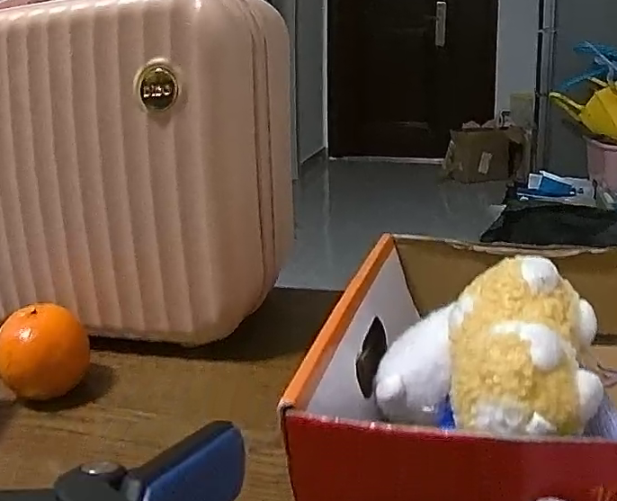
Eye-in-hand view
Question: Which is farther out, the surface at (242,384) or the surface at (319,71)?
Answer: The surface at (319,71)

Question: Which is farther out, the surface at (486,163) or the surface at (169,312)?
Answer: The surface at (486,163)

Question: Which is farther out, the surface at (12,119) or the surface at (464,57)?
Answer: The surface at (464,57)

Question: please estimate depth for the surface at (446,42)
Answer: 4.53 metres

